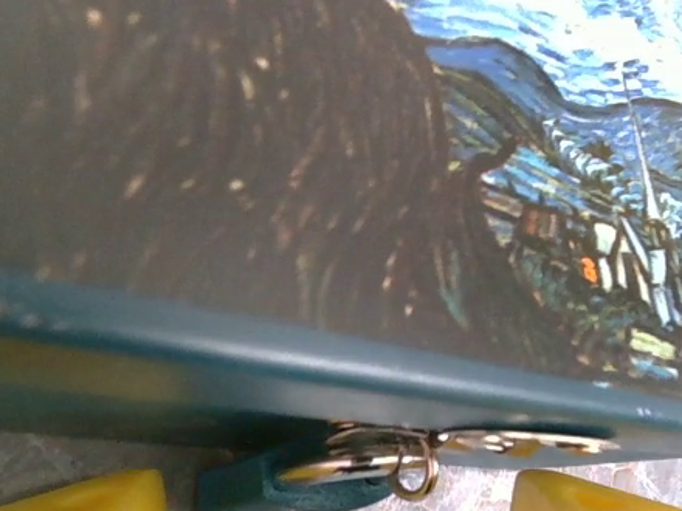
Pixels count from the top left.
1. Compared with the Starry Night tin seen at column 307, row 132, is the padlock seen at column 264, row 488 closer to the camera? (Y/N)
N
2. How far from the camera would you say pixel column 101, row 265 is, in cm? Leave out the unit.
3.3
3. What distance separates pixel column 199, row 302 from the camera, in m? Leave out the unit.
0.036
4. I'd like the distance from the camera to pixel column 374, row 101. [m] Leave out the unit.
0.051
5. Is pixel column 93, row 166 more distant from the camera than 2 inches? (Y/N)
N
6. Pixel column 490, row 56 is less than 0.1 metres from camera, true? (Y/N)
Y
